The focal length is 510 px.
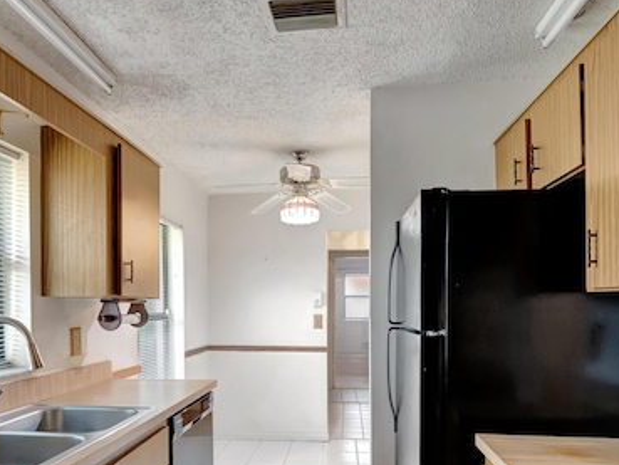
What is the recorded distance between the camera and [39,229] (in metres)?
2.30

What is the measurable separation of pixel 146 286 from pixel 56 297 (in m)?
0.47

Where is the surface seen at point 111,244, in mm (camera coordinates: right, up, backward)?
(-945, -60, -2348)

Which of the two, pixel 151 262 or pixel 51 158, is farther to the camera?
pixel 151 262

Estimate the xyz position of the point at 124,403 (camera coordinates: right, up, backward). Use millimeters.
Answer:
(-803, -742, -2082)

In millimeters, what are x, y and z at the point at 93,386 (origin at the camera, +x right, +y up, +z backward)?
(-1144, -814, -2529)

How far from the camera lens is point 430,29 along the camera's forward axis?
218 centimetres

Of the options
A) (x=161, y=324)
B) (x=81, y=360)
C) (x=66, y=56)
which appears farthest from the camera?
(x=161, y=324)

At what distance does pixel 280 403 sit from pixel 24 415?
10.1 ft

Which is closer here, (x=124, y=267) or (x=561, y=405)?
(x=561, y=405)

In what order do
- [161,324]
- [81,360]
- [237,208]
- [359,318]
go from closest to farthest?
[81,360]
[161,324]
[237,208]
[359,318]

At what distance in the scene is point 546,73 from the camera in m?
2.70

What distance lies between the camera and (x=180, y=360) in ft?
13.6

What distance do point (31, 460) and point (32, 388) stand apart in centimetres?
55

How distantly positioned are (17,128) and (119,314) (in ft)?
3.58

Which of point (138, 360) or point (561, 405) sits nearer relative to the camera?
point (561, 405)

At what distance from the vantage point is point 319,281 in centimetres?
480

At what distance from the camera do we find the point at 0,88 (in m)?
1.54

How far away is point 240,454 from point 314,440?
0.76 m

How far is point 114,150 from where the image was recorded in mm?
2400

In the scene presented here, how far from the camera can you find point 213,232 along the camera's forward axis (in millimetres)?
4952

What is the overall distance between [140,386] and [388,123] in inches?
74.4

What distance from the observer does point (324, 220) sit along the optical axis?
4.82 m
